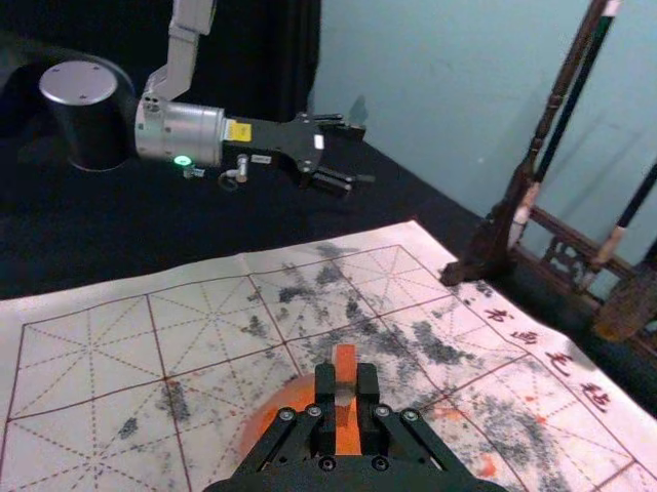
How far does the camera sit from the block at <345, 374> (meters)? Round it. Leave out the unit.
0.15
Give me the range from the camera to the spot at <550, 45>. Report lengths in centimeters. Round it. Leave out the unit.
47
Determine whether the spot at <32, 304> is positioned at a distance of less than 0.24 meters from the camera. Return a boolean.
false
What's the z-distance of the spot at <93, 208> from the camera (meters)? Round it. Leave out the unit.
0.49
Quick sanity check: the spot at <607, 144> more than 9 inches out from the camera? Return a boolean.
true
